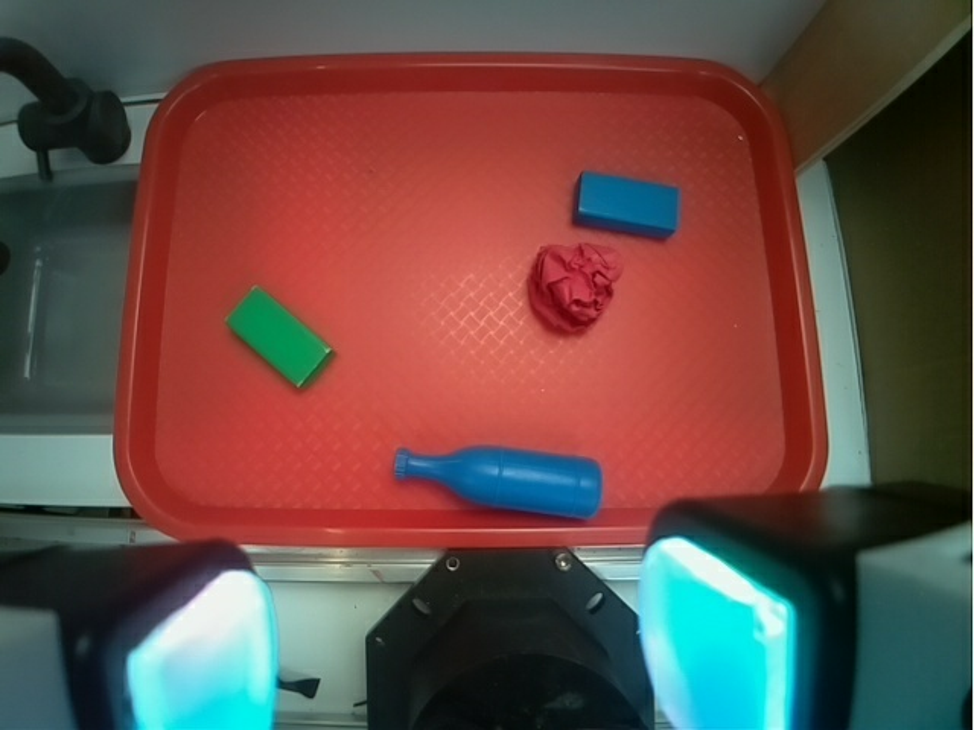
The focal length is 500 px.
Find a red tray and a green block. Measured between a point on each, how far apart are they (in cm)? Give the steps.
Red tray: at (474, 84), depth ~ 30.9 cm
Green block: at (279, 336), depth ~ 28.3 cm
Offset in the image plane ~ 19.5 cm
Depth offset = 30.9 - 28.3 = 2.6 cm
Total distance = sqrt(offset in the image plane**2 + depth offset**2) = sqrt(19.5**2 + 2.6**2) = 19.7 cm
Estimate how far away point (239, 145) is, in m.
0.308
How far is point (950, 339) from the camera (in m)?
0.238
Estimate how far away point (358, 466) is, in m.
0.285
